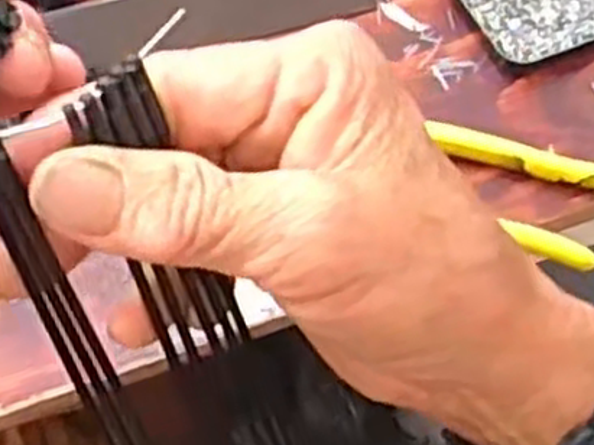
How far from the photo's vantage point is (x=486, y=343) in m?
0.228

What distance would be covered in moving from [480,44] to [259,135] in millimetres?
294

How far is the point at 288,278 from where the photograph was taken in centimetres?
21.2

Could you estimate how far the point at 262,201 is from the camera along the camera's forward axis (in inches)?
8.38

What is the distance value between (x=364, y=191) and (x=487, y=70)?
0.297 metres

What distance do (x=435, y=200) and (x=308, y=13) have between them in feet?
1.037

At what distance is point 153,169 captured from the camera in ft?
0.707

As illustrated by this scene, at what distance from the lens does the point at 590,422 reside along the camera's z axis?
0.801 ft

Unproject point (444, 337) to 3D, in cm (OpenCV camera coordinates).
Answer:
(3.4, 2.6, 22.4)

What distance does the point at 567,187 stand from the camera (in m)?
0.456

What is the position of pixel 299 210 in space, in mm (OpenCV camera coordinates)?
(1, -3, 211)

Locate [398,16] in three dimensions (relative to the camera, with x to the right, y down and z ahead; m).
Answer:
(0.054, -0.109, 0.517)

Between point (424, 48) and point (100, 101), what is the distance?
0.316 m

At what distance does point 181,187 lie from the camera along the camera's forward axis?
21.4cm

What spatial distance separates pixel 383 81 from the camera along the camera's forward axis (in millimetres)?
232

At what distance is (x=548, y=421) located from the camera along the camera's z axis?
24.4 cm

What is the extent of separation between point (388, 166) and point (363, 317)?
1.36 inches

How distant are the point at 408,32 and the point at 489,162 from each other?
93mm
